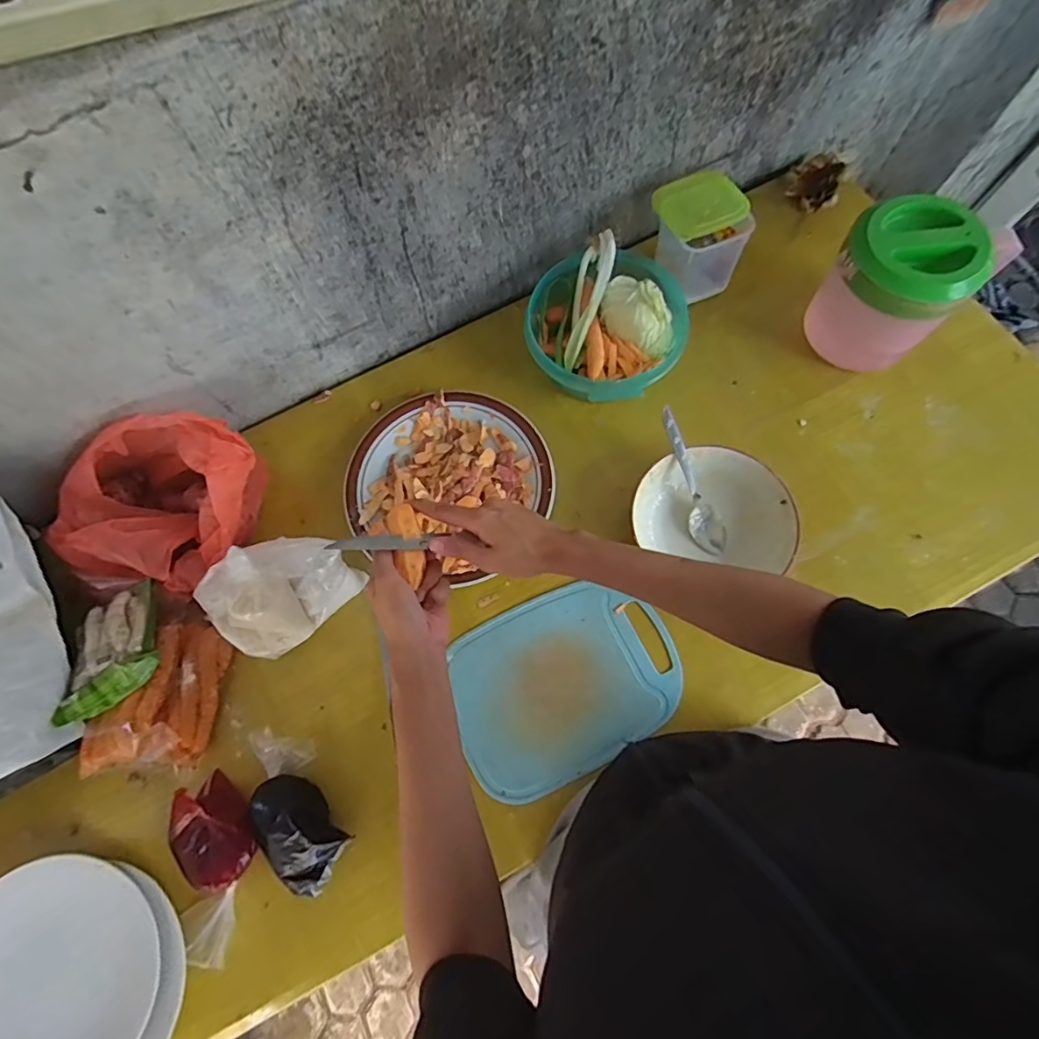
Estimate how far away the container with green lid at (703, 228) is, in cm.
71.3
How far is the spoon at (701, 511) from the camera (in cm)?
62.3
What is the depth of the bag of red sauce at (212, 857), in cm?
52.8
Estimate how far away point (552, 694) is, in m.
0.585
